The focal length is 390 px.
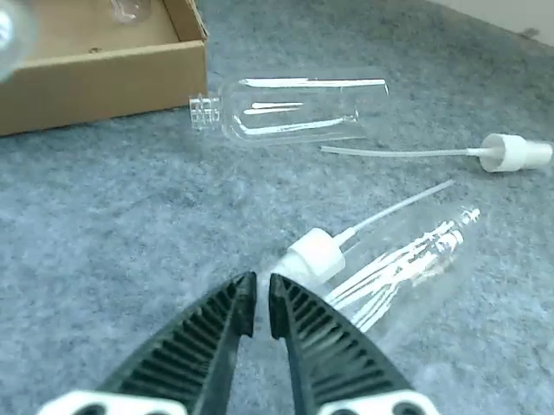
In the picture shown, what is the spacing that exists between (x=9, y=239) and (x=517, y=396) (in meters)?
0.238

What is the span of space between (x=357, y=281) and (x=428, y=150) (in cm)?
10.8

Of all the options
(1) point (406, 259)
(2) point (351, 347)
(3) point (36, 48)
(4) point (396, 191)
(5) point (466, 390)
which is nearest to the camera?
(2) point (351, 347)

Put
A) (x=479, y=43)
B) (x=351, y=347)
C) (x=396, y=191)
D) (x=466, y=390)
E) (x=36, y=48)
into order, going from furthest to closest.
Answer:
(x=479, y=43) > (x=36, y=48) > (x=396, y=191) > (x=466, y=390) > (x=351, y=347)

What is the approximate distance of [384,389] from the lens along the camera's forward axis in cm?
7.9

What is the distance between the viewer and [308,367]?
3.40 inches

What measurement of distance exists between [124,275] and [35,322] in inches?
1.51

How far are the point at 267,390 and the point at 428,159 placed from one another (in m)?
0.166

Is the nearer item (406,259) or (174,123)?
(406,259)

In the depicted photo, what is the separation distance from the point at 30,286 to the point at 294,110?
0.574 ft

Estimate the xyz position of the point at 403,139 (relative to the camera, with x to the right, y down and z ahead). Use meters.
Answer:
(0.076, -0.044, 0.253)

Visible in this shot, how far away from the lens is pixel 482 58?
31.8 cm

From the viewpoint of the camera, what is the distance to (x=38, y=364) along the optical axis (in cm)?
15.3

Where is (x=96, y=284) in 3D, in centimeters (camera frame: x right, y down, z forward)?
(-8.5, 3.4, 17.4)

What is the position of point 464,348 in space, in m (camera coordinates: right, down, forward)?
(0.081, 0.064, 0.178)

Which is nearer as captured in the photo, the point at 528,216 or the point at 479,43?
the point at 528,216

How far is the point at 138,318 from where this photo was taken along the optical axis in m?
0.168

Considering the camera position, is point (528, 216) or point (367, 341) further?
point (528, 216)

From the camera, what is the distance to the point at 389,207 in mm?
219

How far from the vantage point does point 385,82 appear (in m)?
0.284

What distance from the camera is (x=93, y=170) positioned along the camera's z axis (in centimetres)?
20.8

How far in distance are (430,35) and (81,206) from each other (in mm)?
297

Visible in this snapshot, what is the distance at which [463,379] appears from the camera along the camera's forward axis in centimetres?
16.9
